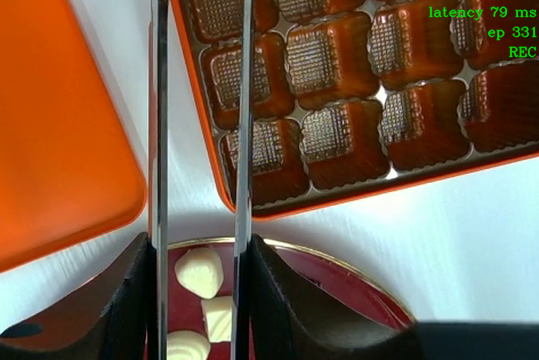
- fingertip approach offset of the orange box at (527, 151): 8 centimeters.
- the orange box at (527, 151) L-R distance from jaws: 17 centimeters right.
